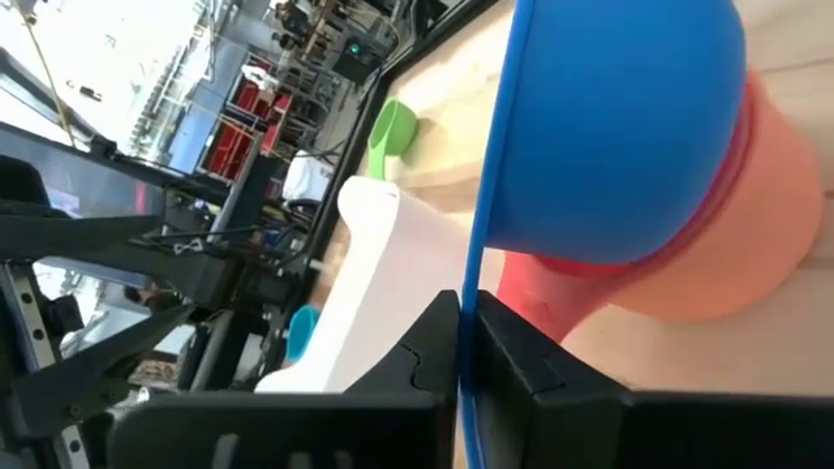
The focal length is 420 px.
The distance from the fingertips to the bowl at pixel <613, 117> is 5.7 centimeters.
